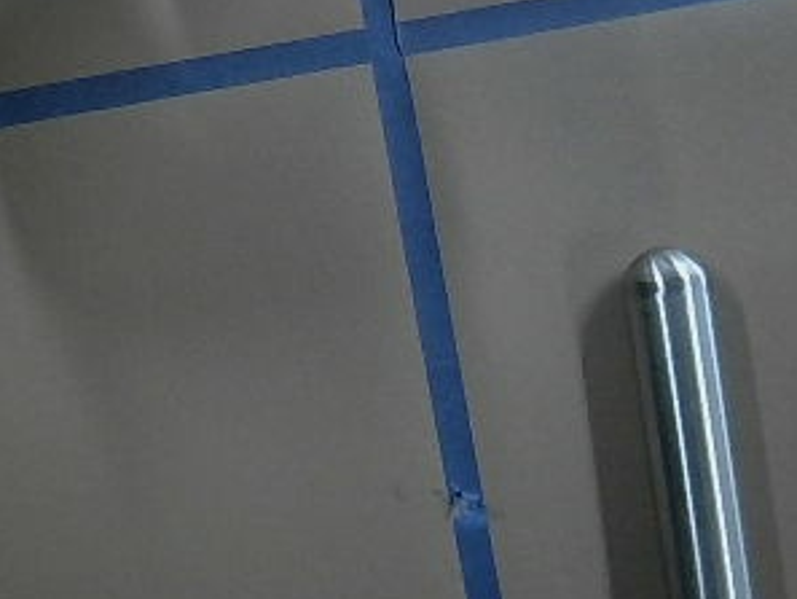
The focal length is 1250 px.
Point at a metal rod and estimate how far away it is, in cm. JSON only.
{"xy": [691, 423], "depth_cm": 33.9}
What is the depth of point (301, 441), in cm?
35.3
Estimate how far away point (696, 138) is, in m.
0.355
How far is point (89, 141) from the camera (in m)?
0.351
